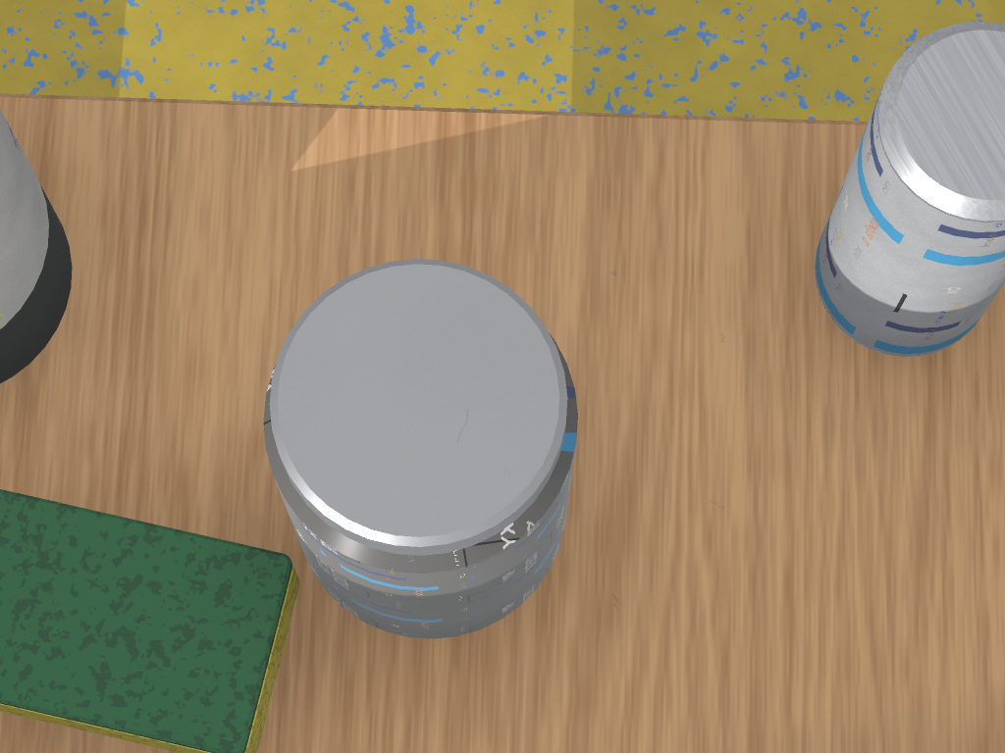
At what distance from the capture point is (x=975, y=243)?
24.46 inches

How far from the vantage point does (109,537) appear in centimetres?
68.1

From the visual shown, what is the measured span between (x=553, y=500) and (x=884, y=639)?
14.8cm

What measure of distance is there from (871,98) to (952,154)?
864 millimetres

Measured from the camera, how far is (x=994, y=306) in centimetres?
73.4

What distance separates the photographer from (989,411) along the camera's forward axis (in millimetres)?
726

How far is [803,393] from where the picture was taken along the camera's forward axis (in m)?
0.727

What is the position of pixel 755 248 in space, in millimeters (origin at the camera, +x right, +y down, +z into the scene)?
(76, -39, 739)

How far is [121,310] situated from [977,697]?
27.5 centimetres

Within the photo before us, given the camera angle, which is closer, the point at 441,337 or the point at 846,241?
the point at 441,337

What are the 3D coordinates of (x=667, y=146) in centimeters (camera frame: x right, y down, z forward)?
(5.0, -7.0, 74.7)

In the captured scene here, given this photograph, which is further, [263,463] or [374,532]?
[263,463]

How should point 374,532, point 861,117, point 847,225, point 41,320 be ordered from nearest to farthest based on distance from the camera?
point 374,532, point 847,225, point 41,320, point 861,117

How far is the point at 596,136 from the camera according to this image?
0.748 meters

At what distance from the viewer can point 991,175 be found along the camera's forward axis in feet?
1.978

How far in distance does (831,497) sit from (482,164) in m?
0.146

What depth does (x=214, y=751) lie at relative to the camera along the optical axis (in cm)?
66.7
